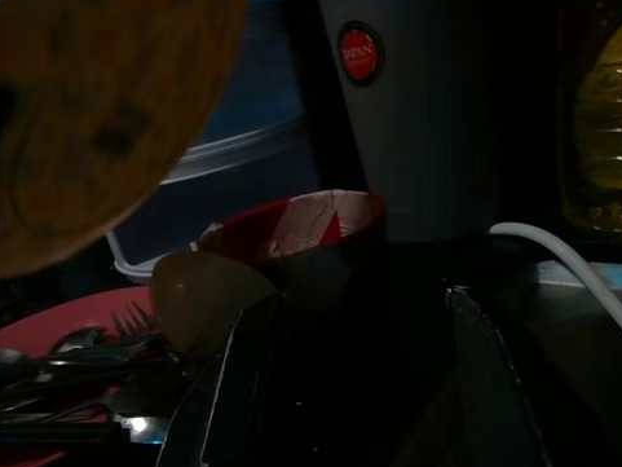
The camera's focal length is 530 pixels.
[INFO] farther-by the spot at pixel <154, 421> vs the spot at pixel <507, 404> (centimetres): 18.2
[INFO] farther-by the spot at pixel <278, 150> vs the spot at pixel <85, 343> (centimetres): 10.5
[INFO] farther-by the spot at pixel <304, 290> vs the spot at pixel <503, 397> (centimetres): 21.9
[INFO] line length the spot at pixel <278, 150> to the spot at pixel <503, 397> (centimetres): 41.0
